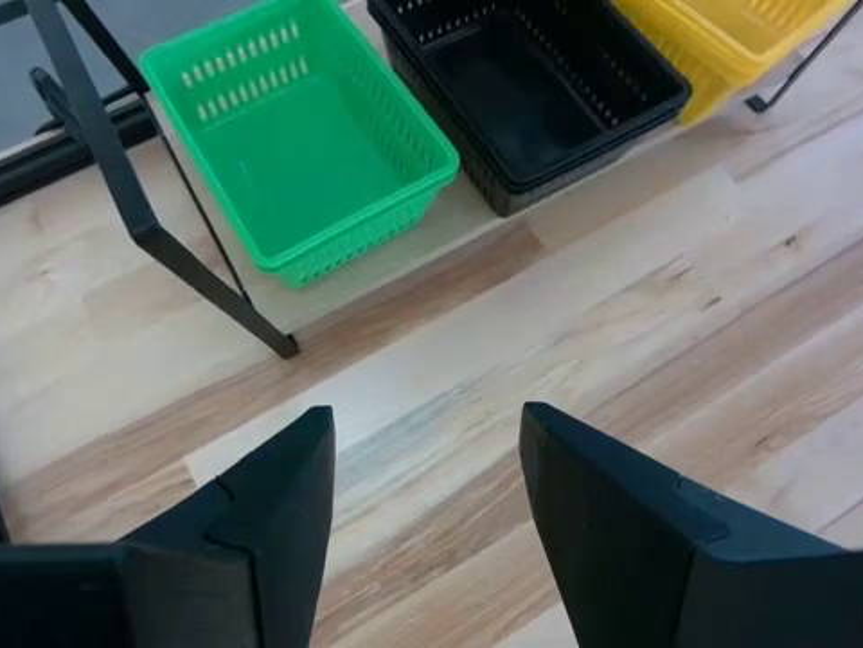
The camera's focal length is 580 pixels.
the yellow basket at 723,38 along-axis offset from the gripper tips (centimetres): 24.8
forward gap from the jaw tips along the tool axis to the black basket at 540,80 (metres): 0.323
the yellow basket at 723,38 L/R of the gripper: right
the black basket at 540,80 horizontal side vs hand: right
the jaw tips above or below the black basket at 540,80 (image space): below
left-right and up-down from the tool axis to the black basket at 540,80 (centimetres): right 10.0 / up 8.0
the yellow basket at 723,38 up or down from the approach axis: up
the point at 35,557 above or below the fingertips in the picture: below
